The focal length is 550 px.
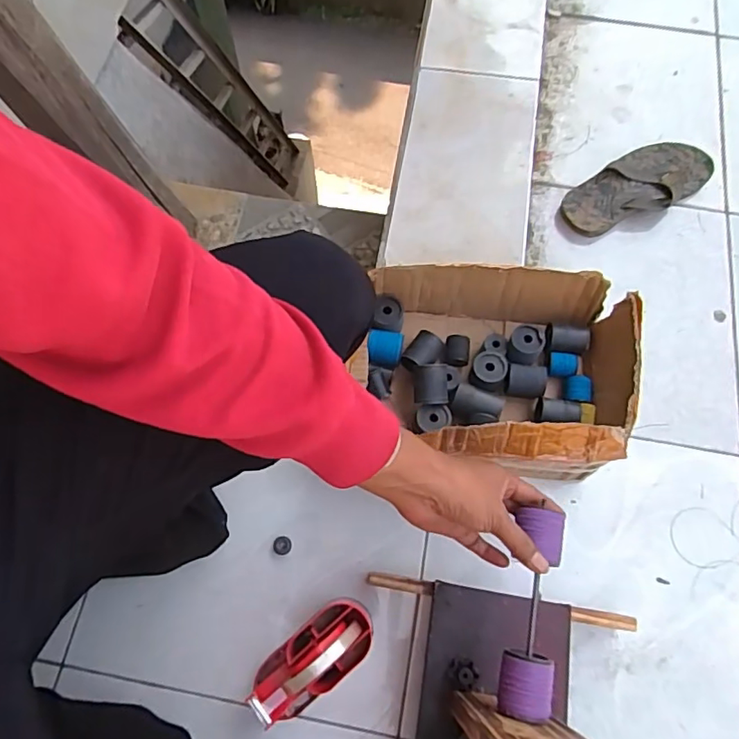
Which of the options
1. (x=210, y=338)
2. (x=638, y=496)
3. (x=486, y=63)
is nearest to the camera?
(x=210, y=338)

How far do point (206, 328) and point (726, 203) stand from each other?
898 millimetres

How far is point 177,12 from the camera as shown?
68.11 inches

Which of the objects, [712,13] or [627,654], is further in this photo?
[712,13]

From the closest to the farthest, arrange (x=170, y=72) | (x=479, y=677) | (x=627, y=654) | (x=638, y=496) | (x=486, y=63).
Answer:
(x=479, y=677) → (x=627, y=654) → (x=638, y=496) → (x=486, y=63) → (x=170, y=72)

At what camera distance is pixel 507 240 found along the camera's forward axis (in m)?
0.784

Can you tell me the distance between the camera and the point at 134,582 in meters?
0.671

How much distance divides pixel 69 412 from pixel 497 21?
940 millimetres

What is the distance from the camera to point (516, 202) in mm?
807

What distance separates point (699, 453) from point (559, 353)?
0.737ft

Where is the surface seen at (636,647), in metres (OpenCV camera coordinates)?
(0.315, 0.328, 0.647)

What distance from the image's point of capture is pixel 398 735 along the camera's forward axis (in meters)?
0.618

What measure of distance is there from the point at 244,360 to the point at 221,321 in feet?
0.097

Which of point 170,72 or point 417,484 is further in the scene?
point 170,72

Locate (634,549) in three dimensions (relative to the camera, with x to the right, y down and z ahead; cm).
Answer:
(33.4, 22.6, 68.9)

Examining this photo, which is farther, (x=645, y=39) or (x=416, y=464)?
(x=645, y=39)

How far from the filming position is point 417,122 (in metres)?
0.876

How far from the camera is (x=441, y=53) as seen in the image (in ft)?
3.073

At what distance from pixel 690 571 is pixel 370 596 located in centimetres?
39.6

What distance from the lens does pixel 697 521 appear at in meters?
0.697

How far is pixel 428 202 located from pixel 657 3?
0.683 m

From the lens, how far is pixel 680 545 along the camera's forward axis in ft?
2.253

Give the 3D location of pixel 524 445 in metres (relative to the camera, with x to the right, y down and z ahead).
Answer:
(0.173, 0.085, 0.610)
